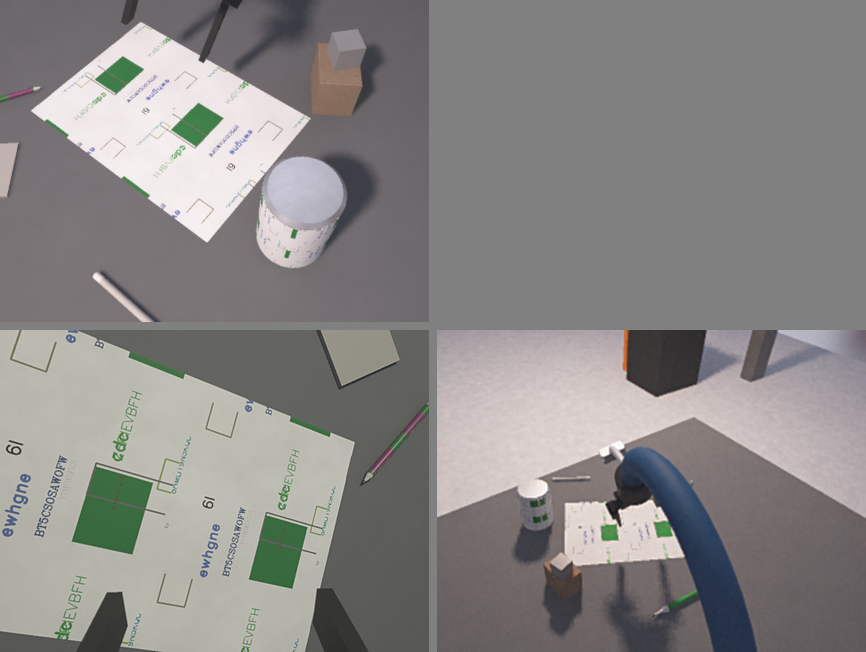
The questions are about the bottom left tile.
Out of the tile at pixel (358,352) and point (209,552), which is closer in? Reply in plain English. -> Pretty sure it's point (209,552).
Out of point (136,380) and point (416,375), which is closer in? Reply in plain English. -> Pretty sure it's point (136,380).
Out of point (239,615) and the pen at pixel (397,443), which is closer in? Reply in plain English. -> Pretty sure it's point (239,615).
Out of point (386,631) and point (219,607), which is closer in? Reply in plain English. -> Pretty sure it's point (219,607).
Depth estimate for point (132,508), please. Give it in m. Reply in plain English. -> Roughly 0.211 m from the viewpoint.
